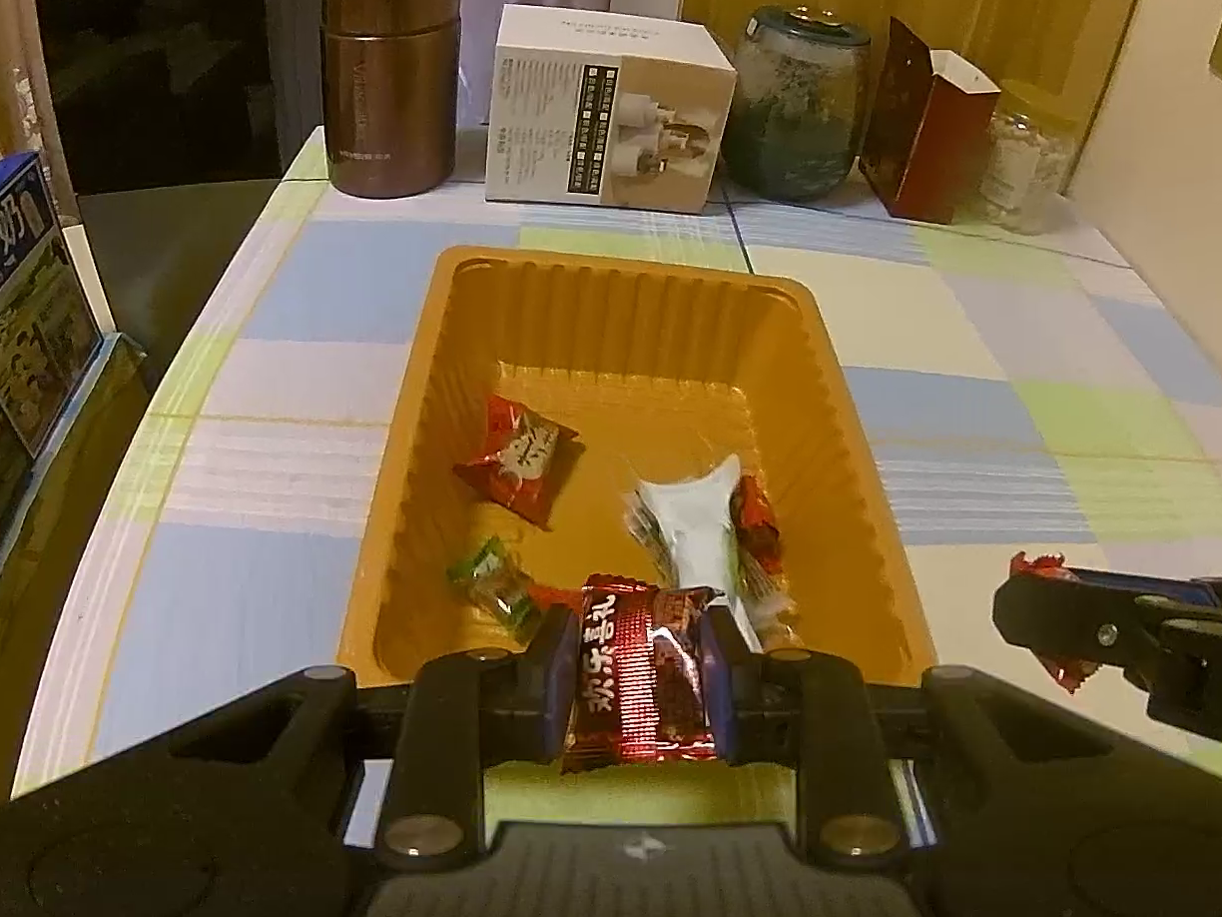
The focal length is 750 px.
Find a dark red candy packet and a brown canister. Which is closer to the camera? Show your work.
Dark red candy packet: pixel (520, 468), depth ≈ 34.4 cm
Brown canister: pixel (392, 4), depth ≈ 45.4 cm
Depths: 34.4 < 45.4
Closer to the camera: dark red candy packet
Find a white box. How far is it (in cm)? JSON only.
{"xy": [609, 108], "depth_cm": 51.9}
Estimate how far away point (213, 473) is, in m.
0.342
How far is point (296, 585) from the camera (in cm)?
30.6
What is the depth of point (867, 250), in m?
0.591
